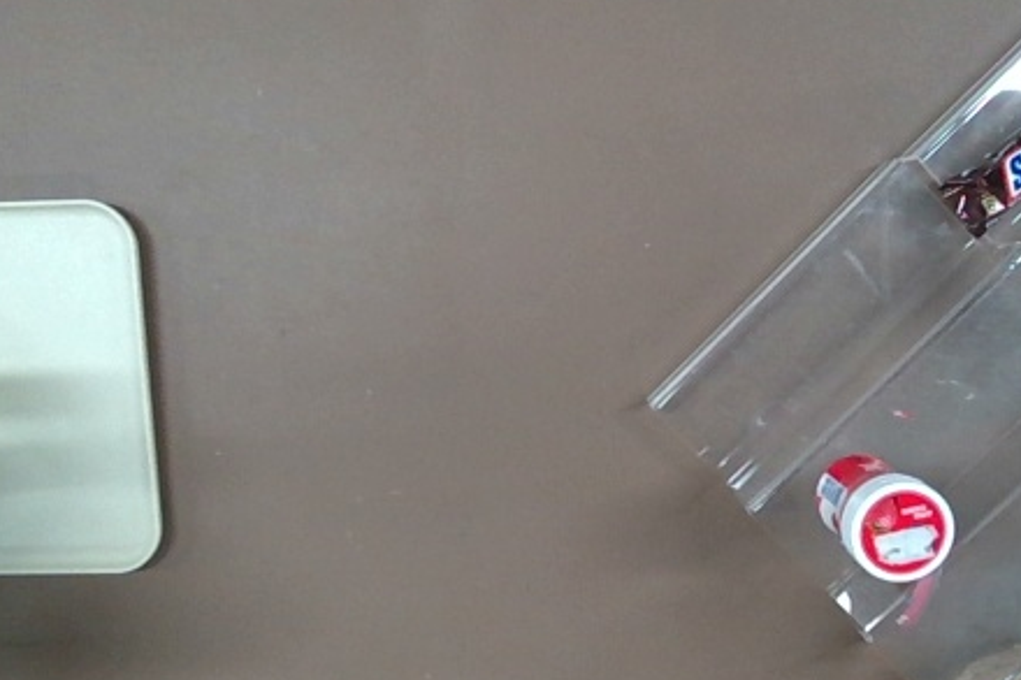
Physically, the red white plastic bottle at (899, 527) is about 0.071 m in length.
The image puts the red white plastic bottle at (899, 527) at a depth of 0.422 m.
